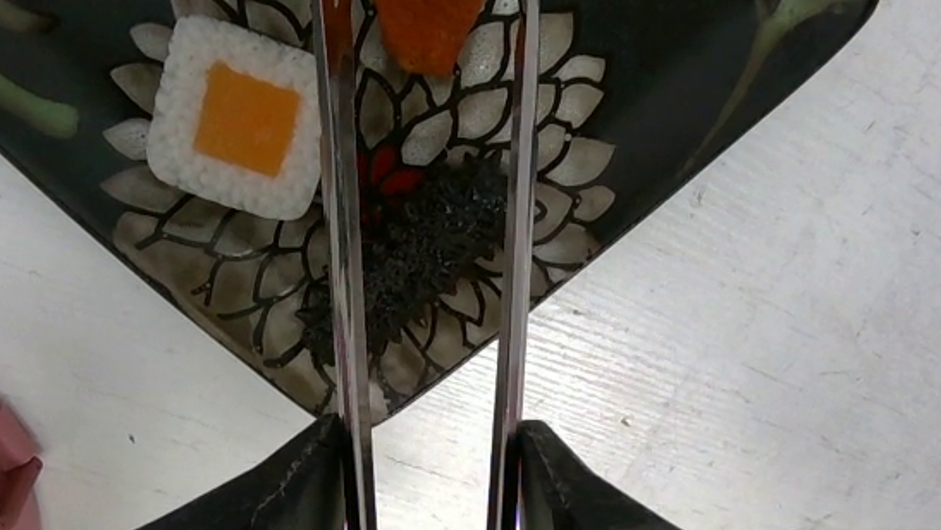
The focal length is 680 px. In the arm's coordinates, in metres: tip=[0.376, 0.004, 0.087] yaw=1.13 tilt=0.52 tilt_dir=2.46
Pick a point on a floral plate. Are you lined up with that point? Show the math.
Floral plate: at (678, 40)
Spot straight below the gripper: (415, 349)
Offset right in the image ≈ 0.073 m
Offset up in the image ≈ 0.083 m
Image right, in the arm's axes = (cos(yaw), sin(yaw)) = (cos(1.13), sin(1.13)) = (0.427, 0.904)
Image up, in the arm's axes = (-sin(yaw), cos(yaw)) = (-0.904, 0.427)
Move = offset right × image right + offset up × image up = 0.073 × (0.427, 0.904) + 0.083 × (-0.904, 0.427) = (-0.044, 0.101) m
Goal = tip + move = (0.376, 0.004) + (-0.044, 0.101) = (0.332, 0.105) m
Length of the move = √((-0.044)² + 0.101²) = 0.110 m
Lined up (within 0.02 m)? 0.110 ≥ 0.02, so no
